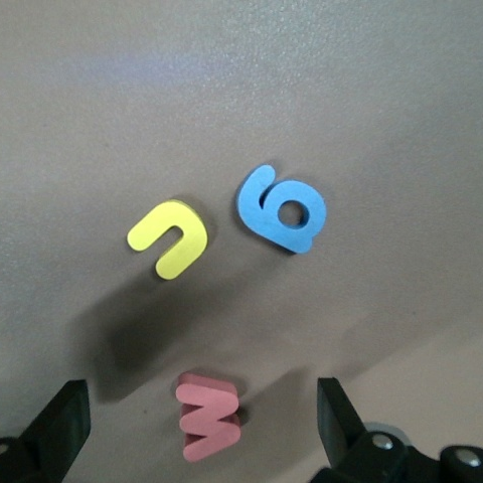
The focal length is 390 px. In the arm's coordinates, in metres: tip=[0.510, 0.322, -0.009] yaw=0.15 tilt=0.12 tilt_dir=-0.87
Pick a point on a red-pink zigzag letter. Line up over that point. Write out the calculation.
Red-pink zigzag letter: at (210, 425)
Where the gripper would land: (203, 384)
Gap right in the image ≈ 0.002 m
Gap up in the image ≈ -0.012 m
Image right, in the arm's axes = (cos(yaw), sin(yaw)) = (cos(0.15), sin(0.15)) = (0.989, 0.149)
Image up, in the arm's axes = (-sin(yaw), cos(yaw)) = (-0.149, 0.989)
Move = gap right × image right + gap up × image up = 0.002 × (0.989, 0.149) + (-0.012) × (-0.149, 0.989) = (0.004, -0.012) m
New position = tip + move = (0.510, 0.322) + (0.004, -0.012) = (0.514, 0.310) m
Distance to move = √(0.004² + (-0.012)²) = 0.013 m
Lined up to begin with (within 0.02 m)? 0.013 < 0.02, so yes
